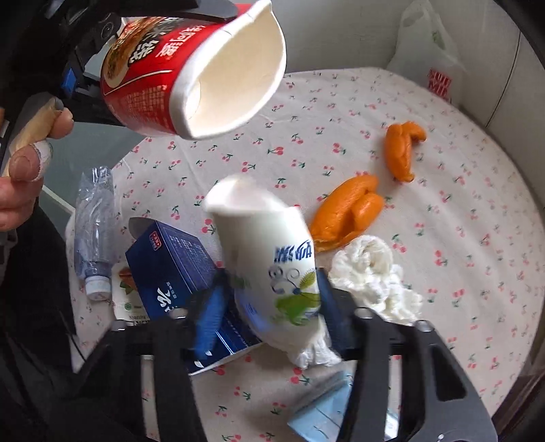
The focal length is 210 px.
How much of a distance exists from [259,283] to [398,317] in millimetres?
100

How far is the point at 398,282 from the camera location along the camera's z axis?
4.88 inches

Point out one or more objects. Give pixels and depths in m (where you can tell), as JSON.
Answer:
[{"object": "crumpled tissue", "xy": [371, 275], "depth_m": 0.117}, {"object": "white plastic bag", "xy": [433, 51]}, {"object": "dark blue box", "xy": [177, 272], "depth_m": 0.115}, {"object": "pale blue carton", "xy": [324, 411]}, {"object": "crushed plastic bottle", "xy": [91, 231]}, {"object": "white paper cup", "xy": [272, 265], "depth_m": 0.085}]

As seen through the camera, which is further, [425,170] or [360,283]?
[425,170]

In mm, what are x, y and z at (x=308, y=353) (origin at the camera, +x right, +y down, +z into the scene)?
(22, 82, 112)

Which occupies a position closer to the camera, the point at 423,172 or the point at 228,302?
the point at 228,302

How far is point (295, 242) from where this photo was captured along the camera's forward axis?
0.275 ft

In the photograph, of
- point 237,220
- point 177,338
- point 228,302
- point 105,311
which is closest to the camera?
point 177,338

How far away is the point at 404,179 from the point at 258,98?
0.494 feet

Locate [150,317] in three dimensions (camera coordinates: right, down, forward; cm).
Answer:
(-7.8, 6.1, 10.7)

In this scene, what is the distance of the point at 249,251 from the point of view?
3.39 inches

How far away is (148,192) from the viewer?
0.738 ft

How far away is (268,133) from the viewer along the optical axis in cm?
23.1

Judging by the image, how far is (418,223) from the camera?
15.8 cm

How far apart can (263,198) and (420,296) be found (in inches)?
5.19

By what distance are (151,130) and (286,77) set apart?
0.315 m

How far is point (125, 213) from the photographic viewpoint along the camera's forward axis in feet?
0.714

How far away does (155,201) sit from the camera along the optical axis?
8.52 inches
